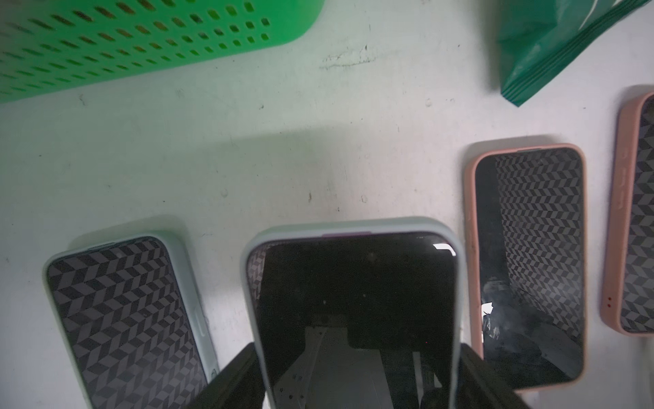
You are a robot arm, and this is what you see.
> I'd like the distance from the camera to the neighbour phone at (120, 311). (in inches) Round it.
5 inches
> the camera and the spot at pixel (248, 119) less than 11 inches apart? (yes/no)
yes
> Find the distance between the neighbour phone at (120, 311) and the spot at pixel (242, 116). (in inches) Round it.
5 inches
